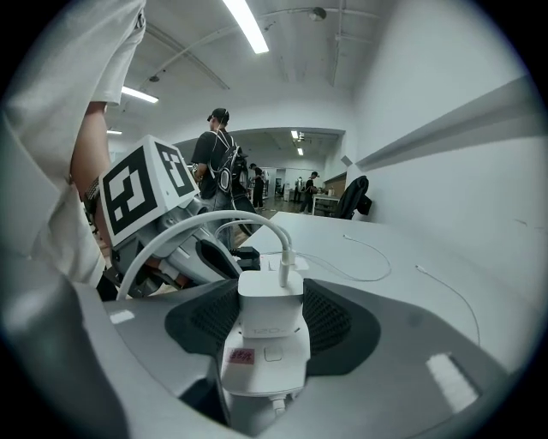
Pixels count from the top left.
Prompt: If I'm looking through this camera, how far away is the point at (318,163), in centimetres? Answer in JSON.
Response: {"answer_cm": 458.3}

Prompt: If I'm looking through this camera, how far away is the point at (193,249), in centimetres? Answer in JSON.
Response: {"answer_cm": 12.4}

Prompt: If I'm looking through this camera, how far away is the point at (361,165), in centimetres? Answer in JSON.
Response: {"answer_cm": 200.2}

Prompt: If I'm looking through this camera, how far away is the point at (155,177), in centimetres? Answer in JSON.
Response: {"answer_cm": 7.8}

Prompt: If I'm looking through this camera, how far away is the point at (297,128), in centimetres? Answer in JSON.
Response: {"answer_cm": 239.0}

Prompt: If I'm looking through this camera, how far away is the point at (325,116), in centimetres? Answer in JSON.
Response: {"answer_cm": 211.0}

